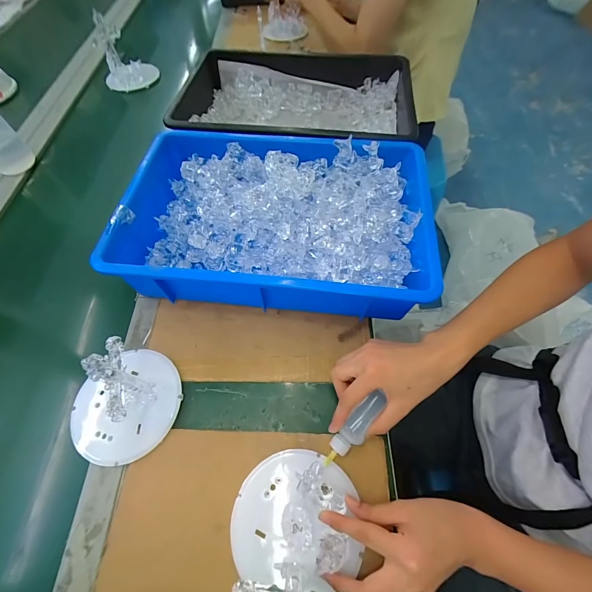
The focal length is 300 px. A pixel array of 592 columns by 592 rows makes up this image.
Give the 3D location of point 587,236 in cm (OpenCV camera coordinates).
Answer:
(28.8, -5.9, 29.3)

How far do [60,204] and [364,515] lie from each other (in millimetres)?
862

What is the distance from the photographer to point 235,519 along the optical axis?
29.9 cm

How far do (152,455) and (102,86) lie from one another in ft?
2.933

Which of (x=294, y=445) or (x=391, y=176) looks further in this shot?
(x=391, y=176)

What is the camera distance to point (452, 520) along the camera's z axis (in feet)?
0.882

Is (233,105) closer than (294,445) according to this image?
No

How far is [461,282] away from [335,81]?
3.023 ft

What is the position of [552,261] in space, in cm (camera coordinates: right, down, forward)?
(27.5, -3.7, 31.8)

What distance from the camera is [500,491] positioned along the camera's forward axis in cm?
37.2

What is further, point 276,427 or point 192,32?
point 192,32

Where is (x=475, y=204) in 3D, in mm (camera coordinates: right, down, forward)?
(970, -493, 1604)

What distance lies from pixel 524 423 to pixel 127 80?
1.069m

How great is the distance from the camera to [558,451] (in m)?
0.316

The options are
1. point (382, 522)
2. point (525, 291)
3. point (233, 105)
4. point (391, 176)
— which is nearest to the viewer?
point (382, 522)

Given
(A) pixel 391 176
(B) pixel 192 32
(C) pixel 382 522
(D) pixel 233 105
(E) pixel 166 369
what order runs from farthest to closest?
(B) pixel 192 32
(D) pixel 233 105
(A) pixel 391 176
(E) pixel 166 369
(C) pixel 382 522

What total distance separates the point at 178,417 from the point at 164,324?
0.129 meters

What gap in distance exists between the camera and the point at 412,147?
44.5 cm

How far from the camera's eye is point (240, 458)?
0.331 metres

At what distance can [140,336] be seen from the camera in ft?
1.335

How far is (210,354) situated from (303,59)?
604 mm

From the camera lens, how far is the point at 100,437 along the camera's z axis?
0.340 m

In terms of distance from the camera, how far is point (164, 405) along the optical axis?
14.02 inches
